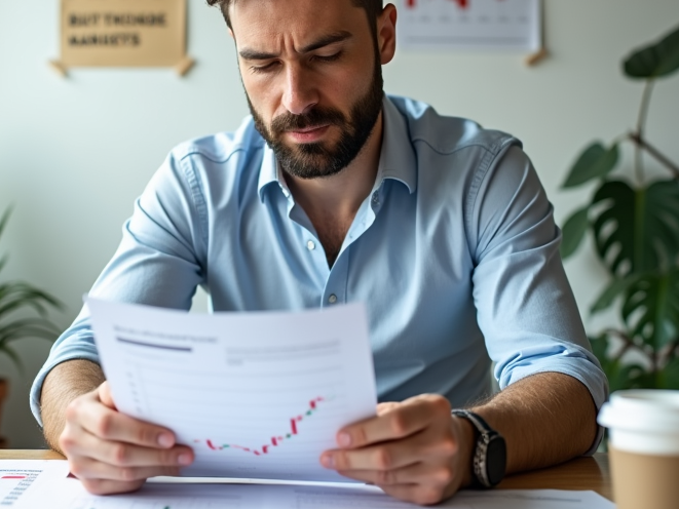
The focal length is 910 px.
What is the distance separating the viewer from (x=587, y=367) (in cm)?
125

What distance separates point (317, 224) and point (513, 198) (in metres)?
0.33

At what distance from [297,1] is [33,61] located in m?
1.73

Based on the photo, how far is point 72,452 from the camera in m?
0.94

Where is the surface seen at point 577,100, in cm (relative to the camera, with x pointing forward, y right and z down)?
(298, 76, -50)

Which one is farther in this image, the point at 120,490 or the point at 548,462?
the point at 548,462

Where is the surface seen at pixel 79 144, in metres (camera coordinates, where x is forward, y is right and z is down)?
(2.88, -0.84, -0.36)

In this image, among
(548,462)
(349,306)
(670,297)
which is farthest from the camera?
(670,297)

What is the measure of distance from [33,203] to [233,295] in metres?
1.59

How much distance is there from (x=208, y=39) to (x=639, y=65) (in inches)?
52.2

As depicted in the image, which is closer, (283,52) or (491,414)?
(491,414)

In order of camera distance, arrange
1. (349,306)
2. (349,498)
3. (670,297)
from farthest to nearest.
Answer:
(670,297) > (349,498) > (349,306)

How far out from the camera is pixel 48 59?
2862 millimetres

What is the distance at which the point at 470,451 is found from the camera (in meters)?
0.99

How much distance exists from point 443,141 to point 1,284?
1844 millimetres

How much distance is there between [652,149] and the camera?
2963 millimetres

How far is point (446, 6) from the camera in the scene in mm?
2927

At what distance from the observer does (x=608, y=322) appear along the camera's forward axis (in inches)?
118

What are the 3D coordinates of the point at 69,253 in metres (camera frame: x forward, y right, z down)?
(2.89, -0.88, 0.00)

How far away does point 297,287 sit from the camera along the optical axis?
1524mm

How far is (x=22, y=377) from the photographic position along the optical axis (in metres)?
2.90

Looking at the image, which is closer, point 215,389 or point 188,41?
point 215,389

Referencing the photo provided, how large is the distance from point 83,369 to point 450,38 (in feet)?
6.65
